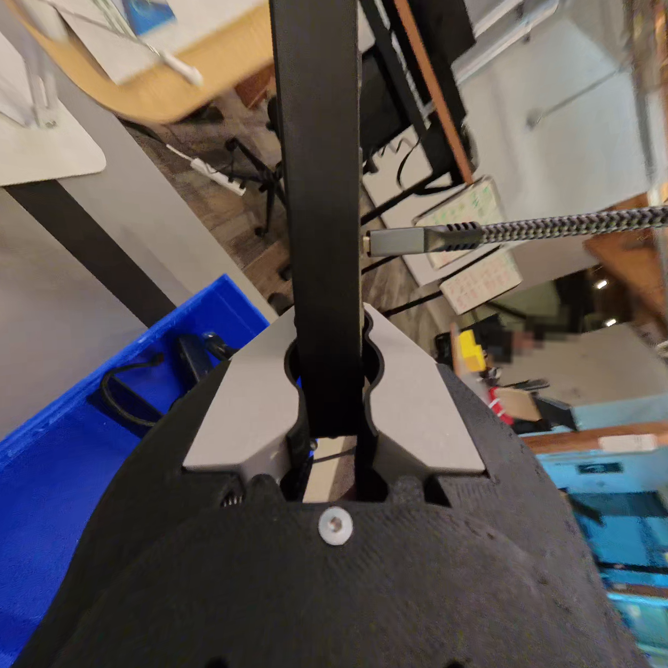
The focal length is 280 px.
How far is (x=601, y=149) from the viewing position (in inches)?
126.54

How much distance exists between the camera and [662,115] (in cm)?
277.3

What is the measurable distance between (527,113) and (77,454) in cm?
462.3

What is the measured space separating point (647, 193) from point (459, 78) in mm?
2884

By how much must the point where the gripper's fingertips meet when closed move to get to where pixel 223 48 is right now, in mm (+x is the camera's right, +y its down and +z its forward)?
(-85, -202, 61)

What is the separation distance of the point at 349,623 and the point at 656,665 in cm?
749.2

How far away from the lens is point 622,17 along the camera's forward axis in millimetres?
2647

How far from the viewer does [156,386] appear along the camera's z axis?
0.310 metres

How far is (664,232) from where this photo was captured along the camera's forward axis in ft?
10.928

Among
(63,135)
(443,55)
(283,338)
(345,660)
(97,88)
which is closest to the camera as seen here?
(345,660)

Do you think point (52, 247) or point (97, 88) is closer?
point (97, 88)

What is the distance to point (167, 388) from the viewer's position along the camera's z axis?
0.318 meters

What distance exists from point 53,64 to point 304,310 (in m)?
0.516

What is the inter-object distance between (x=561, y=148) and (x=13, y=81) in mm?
4670

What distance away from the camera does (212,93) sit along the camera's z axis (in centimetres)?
22.0

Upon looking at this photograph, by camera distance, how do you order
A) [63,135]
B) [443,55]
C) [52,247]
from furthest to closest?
1. [443,55]
2. [63,135]
3. [52,247]

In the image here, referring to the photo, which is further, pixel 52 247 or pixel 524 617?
pixel 52 247

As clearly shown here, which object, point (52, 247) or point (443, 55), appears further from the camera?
point (443, 55)

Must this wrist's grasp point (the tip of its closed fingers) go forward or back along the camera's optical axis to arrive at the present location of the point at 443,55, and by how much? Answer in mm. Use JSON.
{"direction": "forward", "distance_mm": 868}

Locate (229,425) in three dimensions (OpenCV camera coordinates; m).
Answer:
(-0.027, 0.023, 0.072)

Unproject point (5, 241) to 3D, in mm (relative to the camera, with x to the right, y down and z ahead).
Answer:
(-293, -83, 250)

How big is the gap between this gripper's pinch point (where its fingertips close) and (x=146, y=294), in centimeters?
29.2

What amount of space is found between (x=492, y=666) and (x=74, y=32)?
0.338m

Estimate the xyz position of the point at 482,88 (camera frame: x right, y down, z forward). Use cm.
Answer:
(166.8, -275.3, 314.4)

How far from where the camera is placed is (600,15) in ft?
8.739

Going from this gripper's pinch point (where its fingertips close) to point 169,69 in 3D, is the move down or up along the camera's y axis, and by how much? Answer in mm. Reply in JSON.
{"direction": "up", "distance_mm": 178}

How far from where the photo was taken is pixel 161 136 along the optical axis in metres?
1.441
